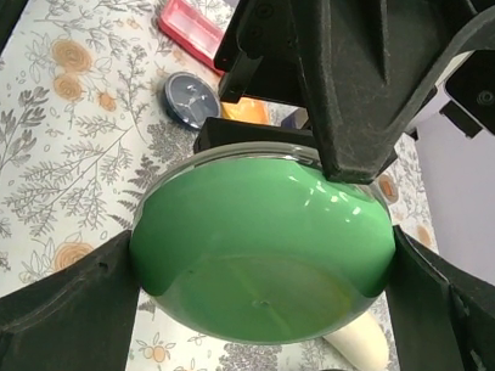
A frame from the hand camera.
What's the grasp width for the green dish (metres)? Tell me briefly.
The estimated width of the green dish is 0.067 metres.
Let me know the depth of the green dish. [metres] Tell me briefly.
The green dish lies at roughly 0.108 metres from the camera.
